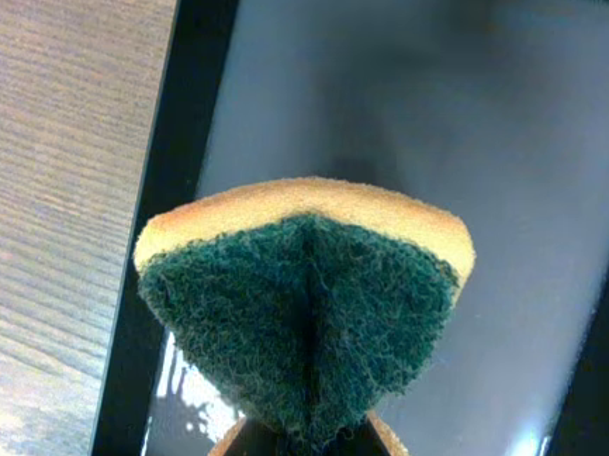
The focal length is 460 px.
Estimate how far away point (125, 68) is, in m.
0.191
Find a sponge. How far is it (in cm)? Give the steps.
Location: (307, 270)
Edges: (207, 375), (390, 192)
Size in pixels = √((390 − 207)² + (375 − 192)²) = 259 px
Physical size ≈ 4.3 cm
Distance from the camera = focal length × physical size ÷ size in pixels = 460 × 4.3 ÷ 259 = 7.6 cm
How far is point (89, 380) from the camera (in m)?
0.211
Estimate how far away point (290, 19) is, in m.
0.181
